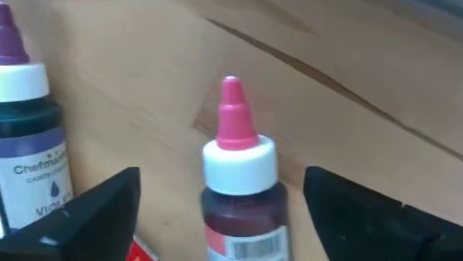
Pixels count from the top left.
Consider two statements: the purple-capped bottle at (x=22, y=142) is to the right of the pink-capped bottle at (x=241, y=198), and the purple-capped bottle at (x=22, y=142) is to the left of the pink-capped bottle at (x=241, y=198). Which statement holds, the second claim or the first claim?
Answer: The second claim
If the purple-capped bottle at (x=22, y=142) and the pink-capped bottle at (x=241, y=198) swapped places, on which side of the pink-capped bottle at (x=241, y=198) would the purple-capped bottle at (x=22, y=142) then be in the image, right or left?
Answer: Right
Which side of the photo, top or bottom, should a crop start from so that the purple-capped bottle at (x=22, y=142) disappears before the pink-capped bottle at (x=241, y=198)?
Answer: Top
